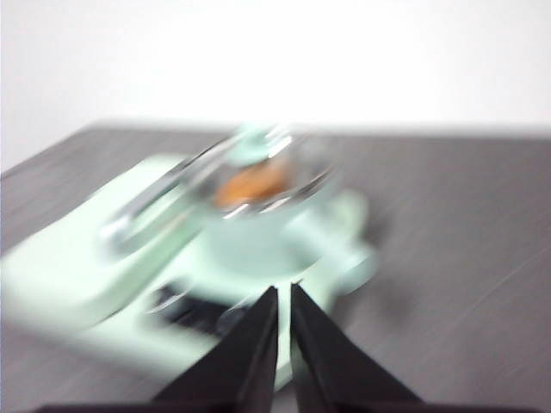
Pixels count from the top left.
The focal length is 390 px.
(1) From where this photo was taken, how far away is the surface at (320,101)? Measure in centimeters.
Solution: Approximately 79.4 centimeters.
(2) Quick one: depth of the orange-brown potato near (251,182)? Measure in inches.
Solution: Approximately 15.1 inches.
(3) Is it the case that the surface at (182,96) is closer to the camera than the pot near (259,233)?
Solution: Nope.
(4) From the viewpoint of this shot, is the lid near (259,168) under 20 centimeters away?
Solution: Nope.
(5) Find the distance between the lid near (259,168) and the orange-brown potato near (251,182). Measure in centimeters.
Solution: Approximately 1.9 centimeters.
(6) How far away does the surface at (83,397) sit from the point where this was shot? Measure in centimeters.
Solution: Approximately 37.3 centimeters.
